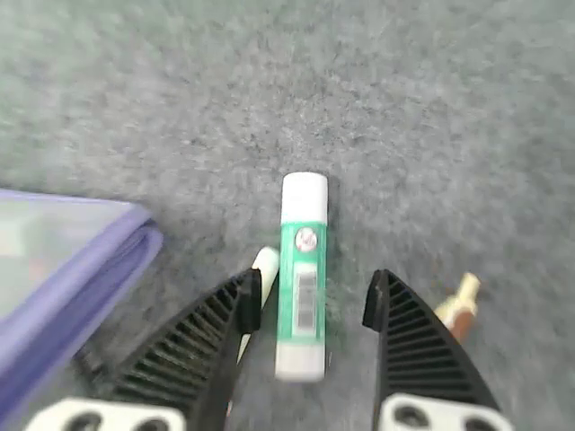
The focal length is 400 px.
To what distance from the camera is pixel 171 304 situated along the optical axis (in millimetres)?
182

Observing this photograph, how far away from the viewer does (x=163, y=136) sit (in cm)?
20.4

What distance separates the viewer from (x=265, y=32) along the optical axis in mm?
216

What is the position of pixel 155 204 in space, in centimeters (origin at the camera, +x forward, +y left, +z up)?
(19.5, 6.7, 0.6)

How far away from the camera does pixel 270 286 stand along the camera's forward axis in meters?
0.180

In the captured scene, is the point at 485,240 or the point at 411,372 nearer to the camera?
the point at 411,372

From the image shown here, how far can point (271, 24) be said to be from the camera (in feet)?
0.711

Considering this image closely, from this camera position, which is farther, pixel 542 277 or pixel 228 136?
pixel 228 136

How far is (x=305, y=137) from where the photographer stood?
0.198 m

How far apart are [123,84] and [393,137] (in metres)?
0.143

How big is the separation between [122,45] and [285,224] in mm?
141

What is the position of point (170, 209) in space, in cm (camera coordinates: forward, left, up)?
(19.4, 6.0, 0.3)

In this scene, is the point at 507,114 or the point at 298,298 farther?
the point at 507,114

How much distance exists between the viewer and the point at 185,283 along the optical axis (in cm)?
18.4

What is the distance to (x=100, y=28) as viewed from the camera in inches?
8.89

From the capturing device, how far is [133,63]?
8.57 inches

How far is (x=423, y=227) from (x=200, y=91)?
0.427 feet

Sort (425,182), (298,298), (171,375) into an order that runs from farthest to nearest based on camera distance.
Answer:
(425,182) > (298,298) > (171,375)

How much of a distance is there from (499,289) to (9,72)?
0.274 metres

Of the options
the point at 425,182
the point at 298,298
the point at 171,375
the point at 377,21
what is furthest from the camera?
the point at 377,21

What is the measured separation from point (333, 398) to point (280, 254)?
62mm

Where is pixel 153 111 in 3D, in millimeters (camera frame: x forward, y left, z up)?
(209, 73, 54)

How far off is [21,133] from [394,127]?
192mm
